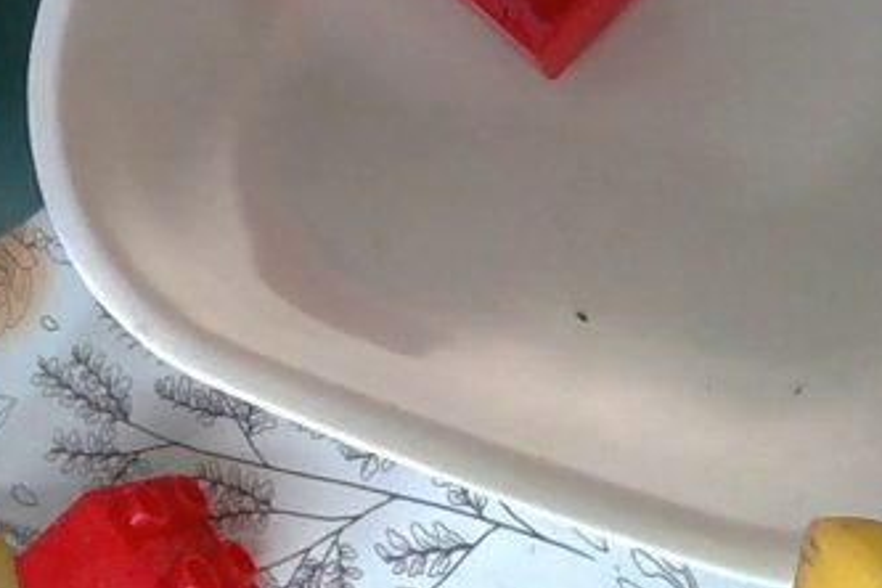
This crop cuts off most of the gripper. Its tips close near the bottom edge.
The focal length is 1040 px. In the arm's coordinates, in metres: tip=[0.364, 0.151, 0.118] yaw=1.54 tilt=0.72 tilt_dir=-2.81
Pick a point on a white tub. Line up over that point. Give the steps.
White tub: at (417, 263)
Going straight down, the gripper lands at: (494, 533)
Error right in the image ≈ -0.026 m
Error up in the image ≈ 0.043 m
Image right, in the arm's axes = (cos(yaw), sin(yaw)) = (cos(1.54), sin(1.54)) = (0.031, 1.000)
Image up, in the arm's axes = (-sin(yaw), cos(yaw)) = (-1.000, 0.031)
Move = error right × image right + error up × image up = -0.026 × (0.031, 1.000) + 0.043 × (-1.000, 0.031) = (-0.044, -0.025) m
Goal = tip + move = (0.364, 0.151) + (-0.044, -0.025) = (0.320, 0.126) m
Distance to move = √((-0.044)² + (-0.025)²) = 0.051 m
Lined up before the move (within 0.02 m)? 0.051 ≥ 0.02, so no
